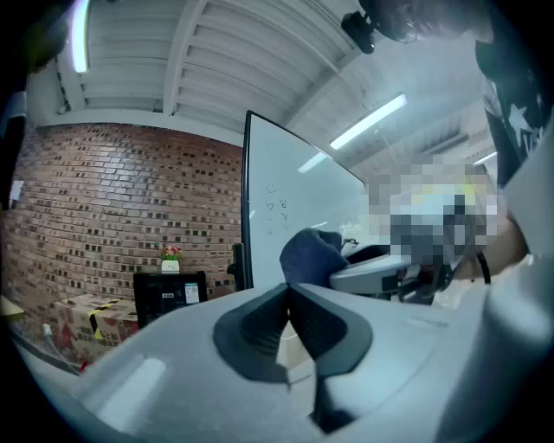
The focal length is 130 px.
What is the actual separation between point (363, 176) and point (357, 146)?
118.4 centimetres

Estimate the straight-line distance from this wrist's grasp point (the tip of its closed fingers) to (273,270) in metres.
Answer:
0.249

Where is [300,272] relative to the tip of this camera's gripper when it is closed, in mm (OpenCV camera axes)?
(13, 5, 33)

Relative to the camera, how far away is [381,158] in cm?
222.8

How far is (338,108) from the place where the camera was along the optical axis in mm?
1309

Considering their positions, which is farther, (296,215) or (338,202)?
(338,202)

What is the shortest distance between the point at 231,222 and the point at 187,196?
450 mm

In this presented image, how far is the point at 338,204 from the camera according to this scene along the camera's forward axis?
65.0 centimetres

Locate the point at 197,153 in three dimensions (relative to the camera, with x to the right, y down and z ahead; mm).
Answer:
(-841, -681, 1089)

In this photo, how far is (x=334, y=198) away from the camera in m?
0.633

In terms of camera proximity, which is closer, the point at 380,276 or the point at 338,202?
the point at 380,276

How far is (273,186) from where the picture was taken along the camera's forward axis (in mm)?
413

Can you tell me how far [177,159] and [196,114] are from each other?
2.599 ft

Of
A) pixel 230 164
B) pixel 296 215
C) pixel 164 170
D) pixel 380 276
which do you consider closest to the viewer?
pixel 380 276

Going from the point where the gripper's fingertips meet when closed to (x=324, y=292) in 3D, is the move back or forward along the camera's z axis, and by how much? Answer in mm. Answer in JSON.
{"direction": "back", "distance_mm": 28}

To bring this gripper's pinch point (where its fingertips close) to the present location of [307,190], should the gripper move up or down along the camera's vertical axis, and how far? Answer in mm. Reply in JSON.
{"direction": "up", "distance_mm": 177}

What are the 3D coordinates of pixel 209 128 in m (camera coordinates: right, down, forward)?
(-0.842, -1.090, 1.224)

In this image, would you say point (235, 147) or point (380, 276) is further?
point (235, 147)

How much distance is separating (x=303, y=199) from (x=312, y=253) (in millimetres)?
363

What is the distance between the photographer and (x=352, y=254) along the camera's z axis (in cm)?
17.5

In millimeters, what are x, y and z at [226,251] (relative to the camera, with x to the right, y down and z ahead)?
(-479, 257, 1061)

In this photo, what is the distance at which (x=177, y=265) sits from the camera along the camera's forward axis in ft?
2.365

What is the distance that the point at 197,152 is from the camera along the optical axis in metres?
1.092

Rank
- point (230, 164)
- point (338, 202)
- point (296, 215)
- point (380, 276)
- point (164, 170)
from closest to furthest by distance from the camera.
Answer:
point (380, 276), point (296, 215), point (338, 202), point (164, 170), point (230, 164)

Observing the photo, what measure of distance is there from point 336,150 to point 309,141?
0.578 m

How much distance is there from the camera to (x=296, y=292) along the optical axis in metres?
0.091

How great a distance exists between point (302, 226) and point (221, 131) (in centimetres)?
161.5
